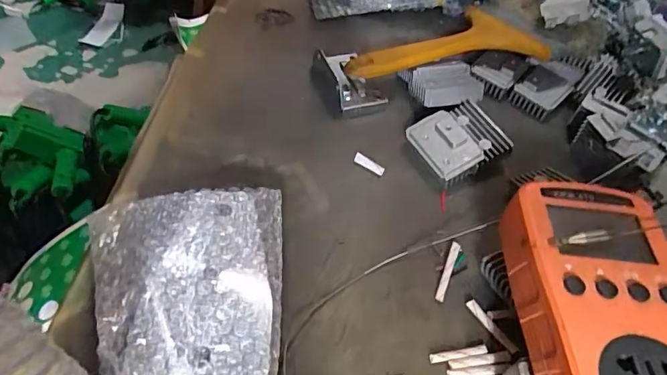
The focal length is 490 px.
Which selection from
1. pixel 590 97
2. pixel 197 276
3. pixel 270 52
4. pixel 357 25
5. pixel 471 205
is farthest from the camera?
pixel 357 25

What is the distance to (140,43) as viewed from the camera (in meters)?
1.538

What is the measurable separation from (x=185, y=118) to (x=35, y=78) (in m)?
1.305

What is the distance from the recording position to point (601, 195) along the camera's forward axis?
240 mm

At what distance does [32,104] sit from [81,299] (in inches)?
36.22

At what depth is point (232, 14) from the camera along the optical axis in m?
0.403

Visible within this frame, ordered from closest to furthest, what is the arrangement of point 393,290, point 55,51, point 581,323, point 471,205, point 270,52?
1. point 581,323
2. point 393,290
3. point 471,205
4. point 270,52
5. point 55,51

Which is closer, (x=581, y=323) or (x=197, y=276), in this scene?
(x=581, y=323)

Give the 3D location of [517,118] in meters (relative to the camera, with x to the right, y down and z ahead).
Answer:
(0.142, -0.053, 0.379)

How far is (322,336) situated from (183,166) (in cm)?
13.5

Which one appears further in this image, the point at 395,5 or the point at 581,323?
the point at 395,5

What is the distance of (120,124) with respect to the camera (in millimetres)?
968

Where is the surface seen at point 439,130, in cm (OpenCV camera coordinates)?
(6.9, -3.7, 32.0)

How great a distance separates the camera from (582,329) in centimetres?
19.0

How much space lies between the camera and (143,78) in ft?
4.521

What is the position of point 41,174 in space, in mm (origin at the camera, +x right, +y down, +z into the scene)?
(-509, -23, 858)

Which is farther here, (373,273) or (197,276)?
(373,273)

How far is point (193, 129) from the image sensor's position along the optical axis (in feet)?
1.021

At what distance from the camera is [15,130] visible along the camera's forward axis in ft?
2.881

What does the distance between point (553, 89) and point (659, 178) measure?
0.108 m

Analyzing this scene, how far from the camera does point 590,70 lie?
38.4cm

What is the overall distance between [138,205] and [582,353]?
212mm

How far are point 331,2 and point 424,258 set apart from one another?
9.39 inches
